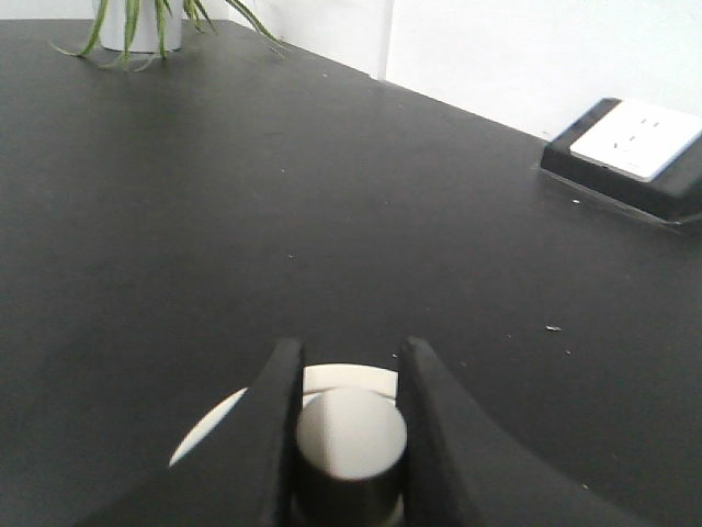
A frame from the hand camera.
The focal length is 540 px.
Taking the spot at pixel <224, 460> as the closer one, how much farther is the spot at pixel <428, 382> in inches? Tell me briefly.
0.8 in more distance.
